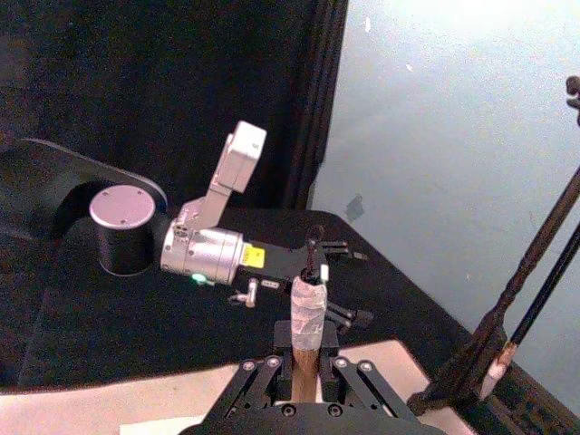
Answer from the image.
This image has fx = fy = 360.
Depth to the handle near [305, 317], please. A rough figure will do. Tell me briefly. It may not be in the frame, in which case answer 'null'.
Measured from the camera, the handle near [305, 317] is 13 cm away.
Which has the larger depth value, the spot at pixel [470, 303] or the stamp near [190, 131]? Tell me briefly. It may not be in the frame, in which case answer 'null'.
null
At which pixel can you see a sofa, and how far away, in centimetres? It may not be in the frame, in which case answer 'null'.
null
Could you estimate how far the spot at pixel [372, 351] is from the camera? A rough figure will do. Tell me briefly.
Measured from the camera, the spot at pixel [372, 351] is 48 cm away.
